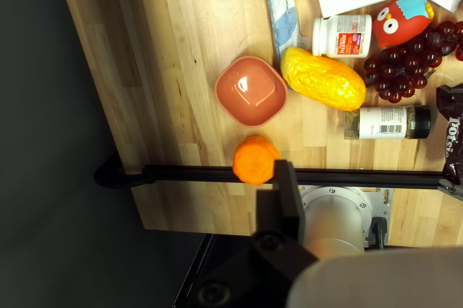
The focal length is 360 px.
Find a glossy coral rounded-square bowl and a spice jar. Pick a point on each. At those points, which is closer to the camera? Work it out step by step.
Glossy coral rounded-square bowl: pixel (249, 85), depth: about 51.4 cm
Spice jar: pixel (403, 122), depth: about 46.1 cm
Depths: 46.1 < 51.4
Answer: spice jar
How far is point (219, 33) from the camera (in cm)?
49.6
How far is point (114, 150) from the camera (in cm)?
68.7
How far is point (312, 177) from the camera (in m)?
0.578
